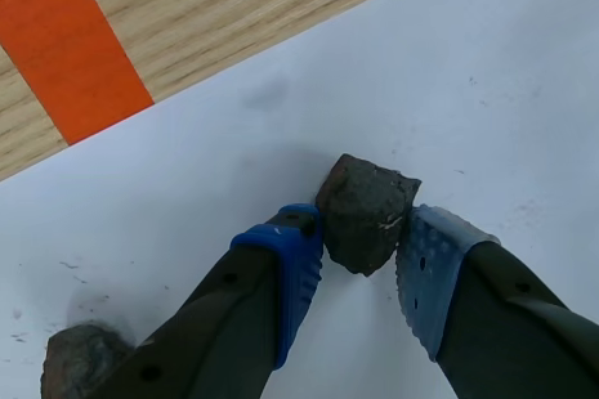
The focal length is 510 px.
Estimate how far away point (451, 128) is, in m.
0.12
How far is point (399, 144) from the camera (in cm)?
11.6
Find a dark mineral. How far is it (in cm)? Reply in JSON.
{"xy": [366, 211], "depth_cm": 11.8}
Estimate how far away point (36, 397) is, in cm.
12.9
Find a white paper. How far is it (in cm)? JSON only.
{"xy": [557, 97], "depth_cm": 11.7}
